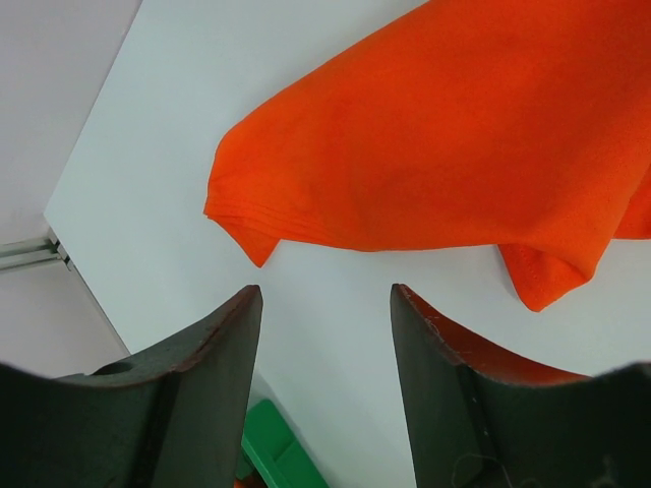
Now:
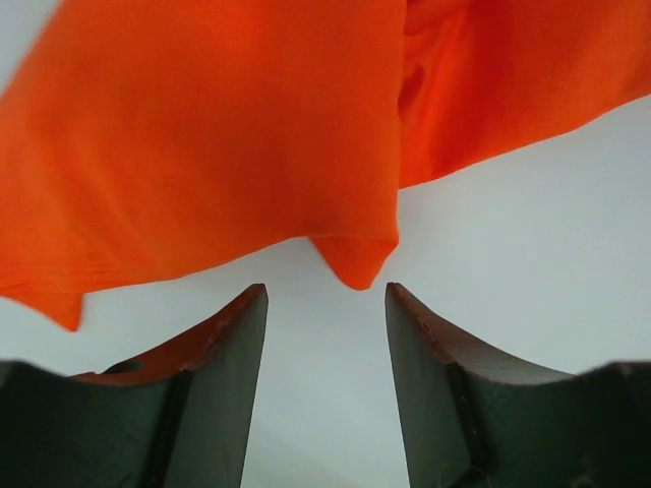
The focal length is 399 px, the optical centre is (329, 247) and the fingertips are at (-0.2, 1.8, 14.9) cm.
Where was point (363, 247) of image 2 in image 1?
[559, 272]
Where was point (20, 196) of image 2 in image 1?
[278, 152]
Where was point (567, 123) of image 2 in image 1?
out of view
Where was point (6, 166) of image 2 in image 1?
[281, 128]
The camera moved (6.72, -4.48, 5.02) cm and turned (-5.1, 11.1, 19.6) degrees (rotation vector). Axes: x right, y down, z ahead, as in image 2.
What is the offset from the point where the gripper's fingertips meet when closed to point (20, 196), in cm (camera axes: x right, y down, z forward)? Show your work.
Same point in image 1: (278, 152)
Lens distortion: small
Without the rotation = (278, 152) rotated by (5.1, -11.1, -19.6) degrees = (157, 146)
Parallax in x = 157 - 20 = 137 px
Pixels from centre = 157 - 329 = -172 px
Depth = (focal length × move right - pixels from centre × move ahead) / parallax = (399 × 6.72 - (-172) × 5.02) / 137 = (2681.28 - (-863.44)) / 137 = 3544.72 / 137 = 25.9 cm
Right of the camera ≈ -20.3 cm
Down from the camera ≈ -3.3 cm
From the fingertips = (right, down, depth) - fingertips = (-20.3, -3.3, 25.9) - (-0.2, 1.8, 14.9) = (-20.1, -5.1, 11.0) cm
Between the fingers? no
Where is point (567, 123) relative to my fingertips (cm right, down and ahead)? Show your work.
Same point in image 1: out of view, so can't triangulate
Depth by eye ≈ 16.8 cm
Right of the camera ≈ 10.2 cm
Down from the camera ≈ -5.3 cm
From the fingertips = (right, down, depth) - fingertips = (10.2, -5.3, 16.8) - (-0.2, 1.8, 14.9) = (10.4, -7.1, 1.9) cm
Between the fingers? no
